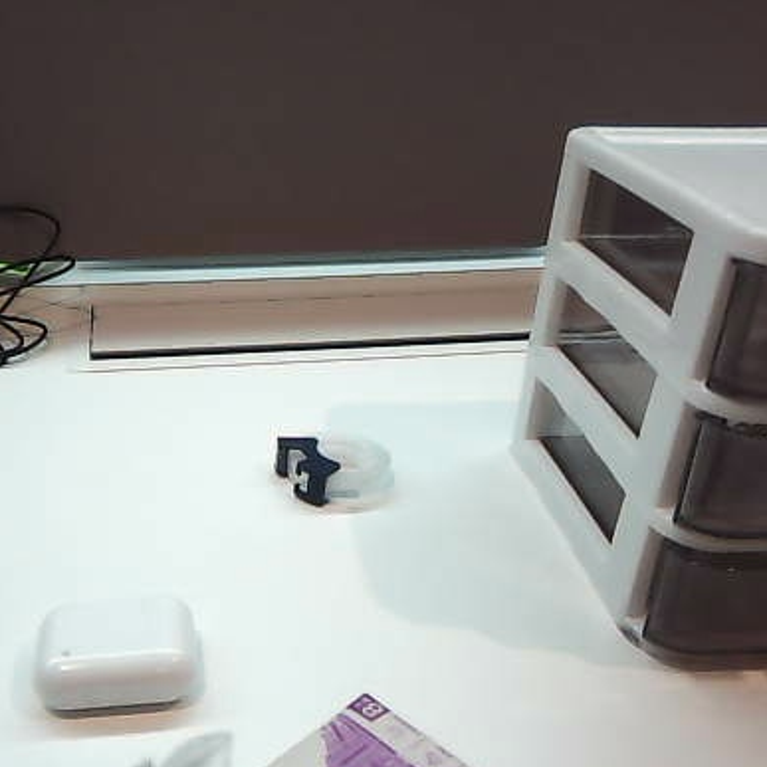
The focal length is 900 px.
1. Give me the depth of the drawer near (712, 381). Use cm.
28.2
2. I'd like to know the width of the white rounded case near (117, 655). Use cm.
3.8
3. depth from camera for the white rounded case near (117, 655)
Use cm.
30.0
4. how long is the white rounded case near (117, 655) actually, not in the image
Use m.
0.055
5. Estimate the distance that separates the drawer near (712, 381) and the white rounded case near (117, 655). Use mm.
209
